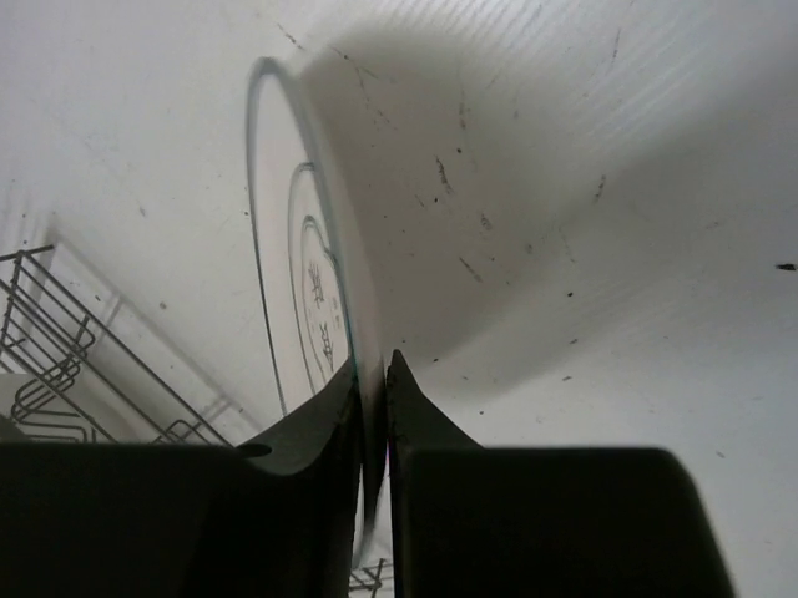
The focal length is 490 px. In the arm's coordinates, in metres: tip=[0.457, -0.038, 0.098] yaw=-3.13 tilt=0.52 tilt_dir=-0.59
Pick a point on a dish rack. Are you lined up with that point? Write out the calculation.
Dish rack: at (84, 386)
Spot straight below the gripper: (466, 247)
Offset right in the image ≈ -0.369 m
Offset up in the image ≈ -0.237 m
Image right, in the arm's axes = (cos(yaw), sin(yaw)) = (cos(-3.13), sin(-3.13)) = (-1.000, -0.012)
Image up, in the arm's axes = (-sin(yaw), cos(yaw)) = (0.012, -1.000)
Move = offset right × image right + offset up × image up = -0.369 × (-1.000, -0.012) + (-0.237) × (0.012, -1.000) = (0.366, 0.241) m
Target = tip + move = (0.457, -0.038) + (0.366, 0.241) = (0.823, 0.203) m
Length of the move = √(0.366² + 0.241²) = 0.438 m
Lined up (within 0.02 m)? 0.438 ≥ 0.02, so no
